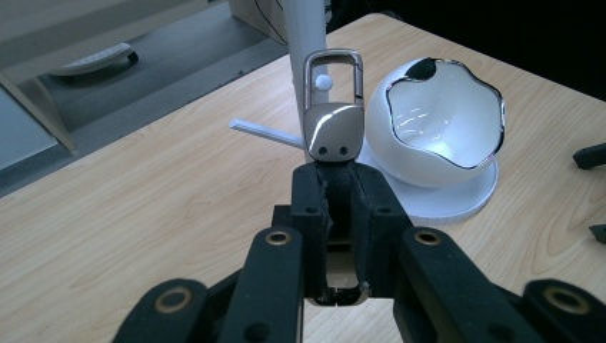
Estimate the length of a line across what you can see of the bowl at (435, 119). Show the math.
Actual span ≈ 12.2 cm
Opposite edges: (434, 59), (434, 186)
Span in pixels = 186 − 59 = 127 px
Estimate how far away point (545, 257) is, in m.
0.29
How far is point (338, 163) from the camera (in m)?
0.12
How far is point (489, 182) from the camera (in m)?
0.33
